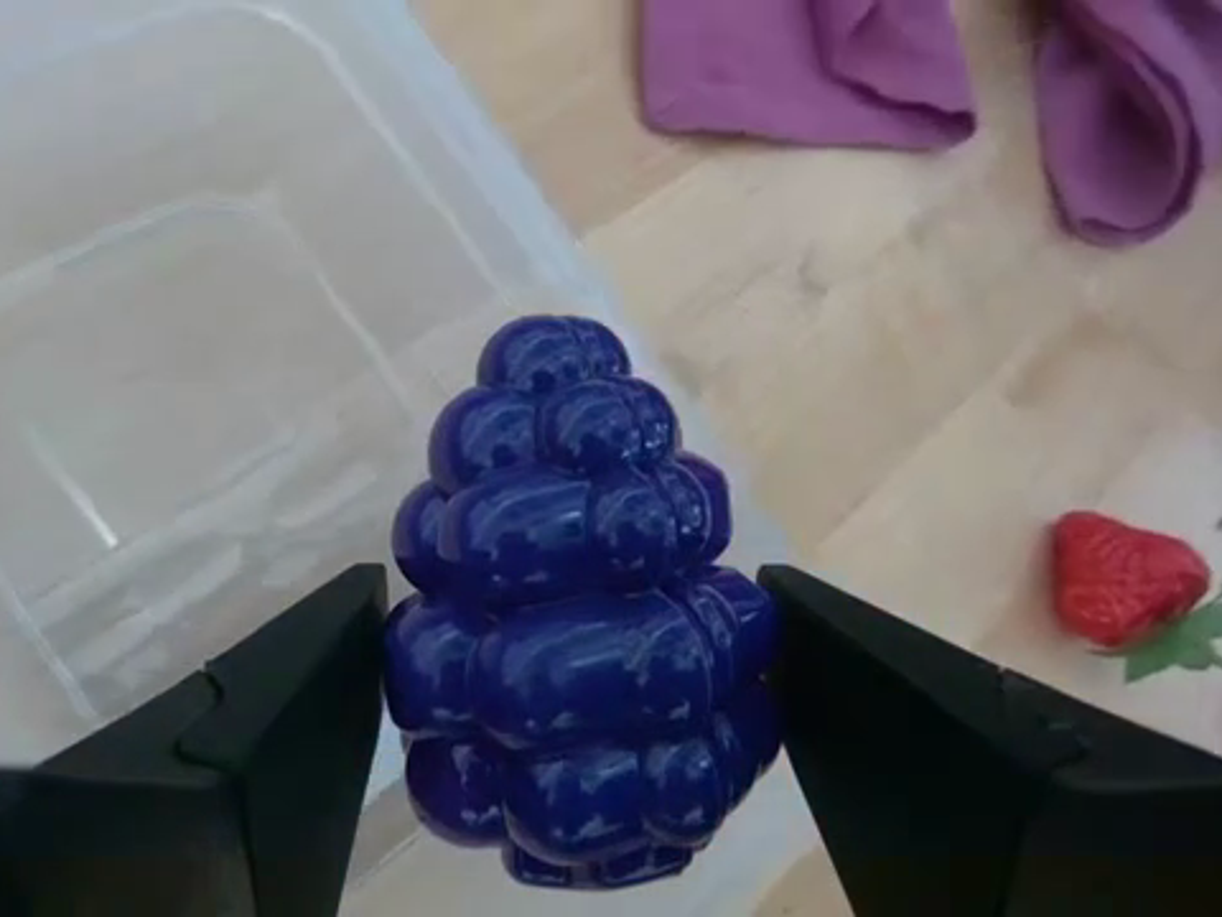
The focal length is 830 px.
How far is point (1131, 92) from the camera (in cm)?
25.1
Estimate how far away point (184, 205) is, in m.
0.171
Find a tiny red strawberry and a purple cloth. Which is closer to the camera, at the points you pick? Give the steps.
Tiny red strawberry: pixel (1126, 571), depth ≈ 20.2 cm
Purple cloth: pixel (803, 72), depth ≈ 22.9 cm
Compare the depths: 20.2 < 22.9
Answer: tiny red strawberry
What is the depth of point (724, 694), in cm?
8.7
